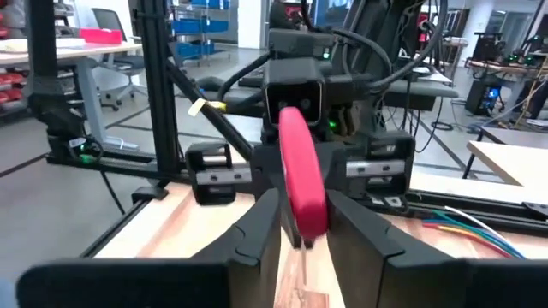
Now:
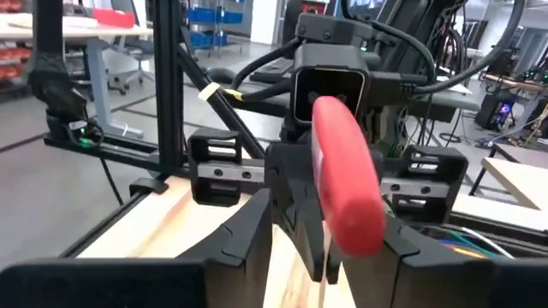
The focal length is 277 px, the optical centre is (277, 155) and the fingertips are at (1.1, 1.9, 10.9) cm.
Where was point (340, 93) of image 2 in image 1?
[305, 98]
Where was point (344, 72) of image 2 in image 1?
[303, 83]
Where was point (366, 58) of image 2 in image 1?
[322, 67]
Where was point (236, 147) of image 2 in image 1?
[226, 154]
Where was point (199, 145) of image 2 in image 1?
[195, 157]
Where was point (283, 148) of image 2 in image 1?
[264, 150]
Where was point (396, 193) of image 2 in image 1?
[362, 174]
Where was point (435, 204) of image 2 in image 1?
[399, 179]
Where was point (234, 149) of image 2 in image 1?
[225, 156]
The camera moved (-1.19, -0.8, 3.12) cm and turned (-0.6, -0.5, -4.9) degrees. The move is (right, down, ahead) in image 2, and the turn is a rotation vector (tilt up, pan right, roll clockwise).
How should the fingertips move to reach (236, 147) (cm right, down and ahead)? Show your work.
In image 1: (226, 154)
Lens distortion: small
Corrected for the turn = (226, 154) rotated by (0.6, 0.5, 4.9) degrees = (229, 147)
Disparity in x = 229 − 236 = -7 px, too small to triangulate
Depth by eye ≈ 19.6 cm
Right of the camera = (x − centre x) × depth ÷ focal length = (236 − 277) × 19.6 ÷ 277 = -2.9 cm
Down from the camera = (y − centre y) × depth ÷ focal length = (147 − 155) × 19.6 ÷ 277 = -0.6 cm
Offset = (right, down, depth) − fingertips = (-2.9, -0.6, 19.6) − (1.1, 1.9, 10.9) = (-4.0, -2.5, 8.7) cm
Would the fingertips close on that exact spot? no
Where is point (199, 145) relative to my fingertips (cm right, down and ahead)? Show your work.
In image 1: (195, 157)
Lens distortion: small
Corrected for the turn = (195, 157) rotated by (0.6, 0.5, 4.9) degrees = (198, 147)
Disparity in y = 147 − 145 = 2 px, too small to triangulate
Depth by eye ≈ 19.1 cm
Right of the camera = (x − centre x) × depth ÷ focal length = (199 − 277) × 19.1 ÷ 277 = -5.4 cm
Down from the camera = (y − centre y) × depth ÷ focal length = (145 − 155) × 19.1 ÷ 277 = -0.7 cm
Offset = (right, down, depth) − fingertips = (-5.4, -0.7, 19.1) − (1.1, 1.9, 10.9) = (-6.5, -2.6, 8.2) cm
Would the fingertips close on that exact spot? no
